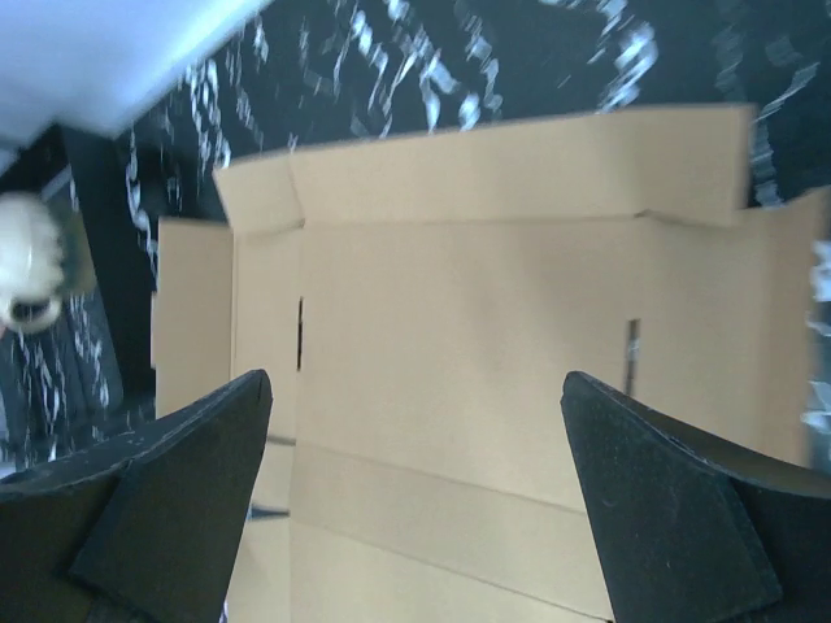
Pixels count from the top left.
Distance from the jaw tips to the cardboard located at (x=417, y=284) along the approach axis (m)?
0.17 m ahead.
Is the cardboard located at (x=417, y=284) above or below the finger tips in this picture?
The cardboard located at (x=417, y=284) appears above the finger tips in the picture.
